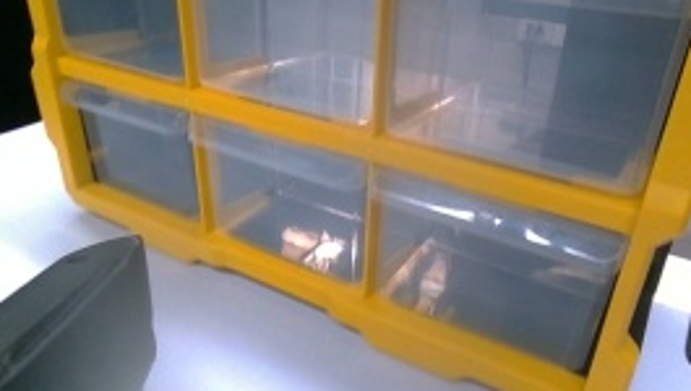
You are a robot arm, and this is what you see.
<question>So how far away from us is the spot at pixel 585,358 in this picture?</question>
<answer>Close to 25.3 cm.</answer>
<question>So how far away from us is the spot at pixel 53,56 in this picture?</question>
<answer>Close to 38.2 cm.</answer>
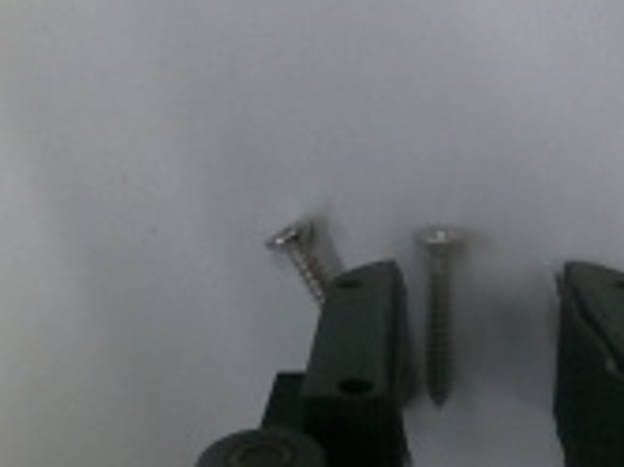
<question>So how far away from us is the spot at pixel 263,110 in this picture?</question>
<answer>Close to 11.0 cm.</answer>
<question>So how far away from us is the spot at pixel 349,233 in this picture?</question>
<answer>Close to 11.0 cm.</answer>
